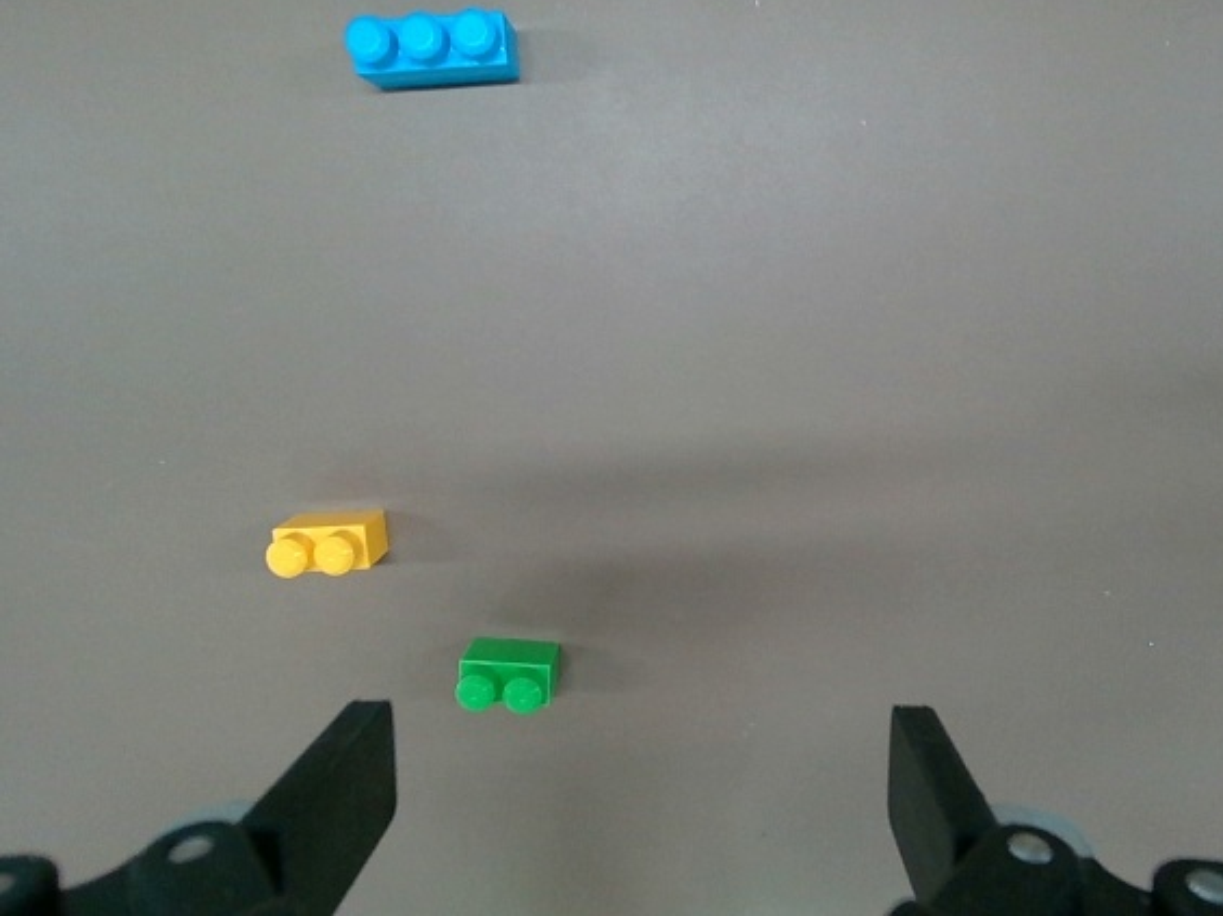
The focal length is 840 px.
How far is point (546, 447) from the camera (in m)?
0.589
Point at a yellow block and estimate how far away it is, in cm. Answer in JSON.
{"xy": [325, 542], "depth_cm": 54.8}
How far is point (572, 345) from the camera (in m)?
0.578
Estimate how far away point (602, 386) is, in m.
0.583
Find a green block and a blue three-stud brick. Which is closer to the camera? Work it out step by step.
Green block: at (503, 668), depth: about 57.3 cm
Blue three-stud brick: at (468, 48), depth: about 50.5 cm
Compare the depths: 50.5 < 57.3
Answer: blue three-stud brick
